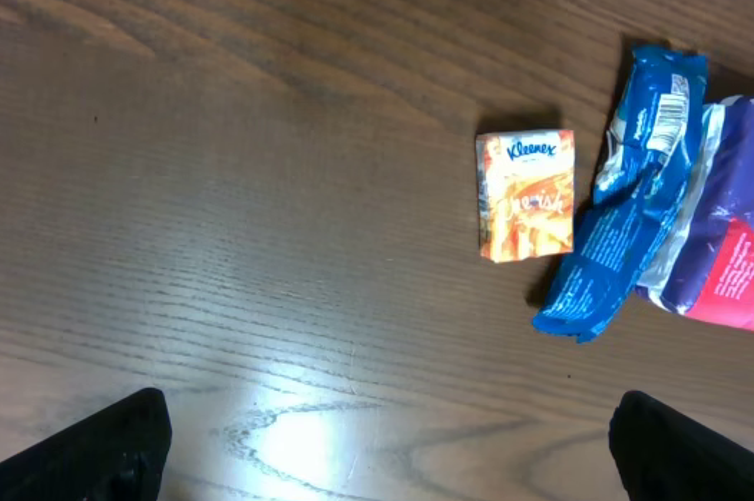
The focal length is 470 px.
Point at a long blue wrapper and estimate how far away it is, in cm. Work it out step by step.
Pixel: (657, 126)
Endpoints: (578, 340), (684, 54)
Apparent size = √((684 − 578)² + (340 − 54)²) = 305 px
Actual size ≈ 18.7 cm
Distance = focal length × actual size ÷ apparent size = 470 × 18.7 ÷ 305 = 28.8 cm
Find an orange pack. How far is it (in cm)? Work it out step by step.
Pixel: (525, 159)
Endpoints: (524, 132), (529, 257)
Apparent size = √((529 − 524)² + (257 − 132)²) = 125 px
Actual size ≈ 7.2 cm
Distance = focal length × actual size ÷ apparent size = 470 × 7.2 ÷ 125 = 27.1 cm
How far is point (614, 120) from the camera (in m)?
0.285
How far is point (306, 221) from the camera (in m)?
0.275
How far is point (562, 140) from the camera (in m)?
0.262
